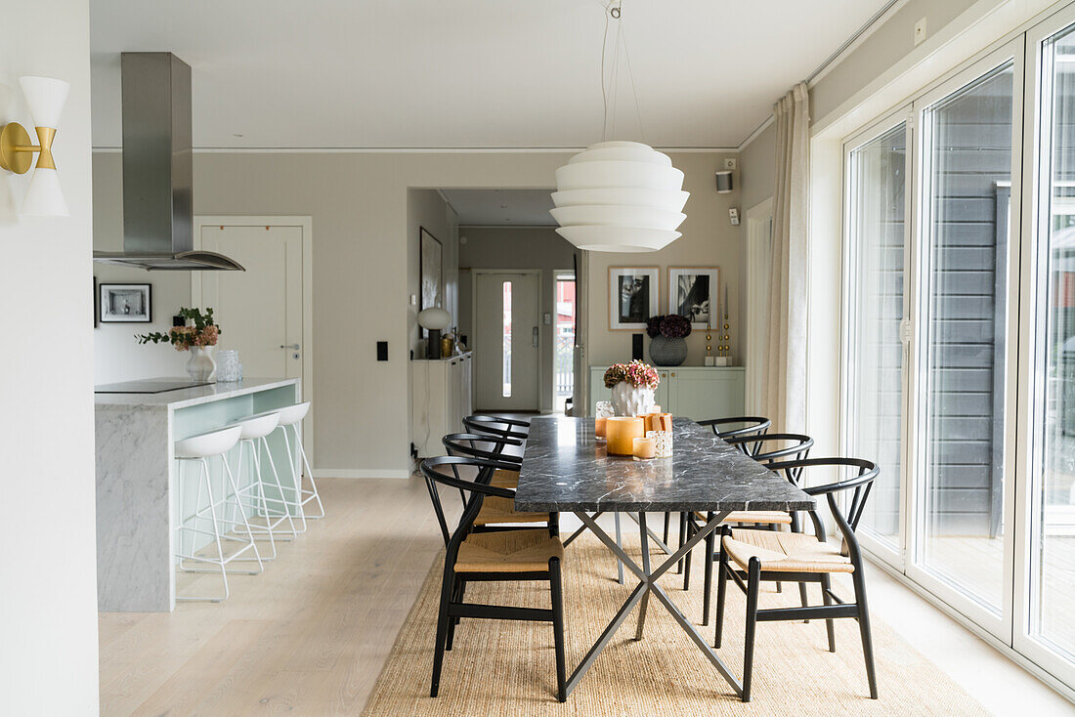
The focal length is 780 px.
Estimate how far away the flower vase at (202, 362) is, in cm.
454.3
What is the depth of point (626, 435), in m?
3.09
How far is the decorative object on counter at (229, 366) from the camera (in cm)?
465.2
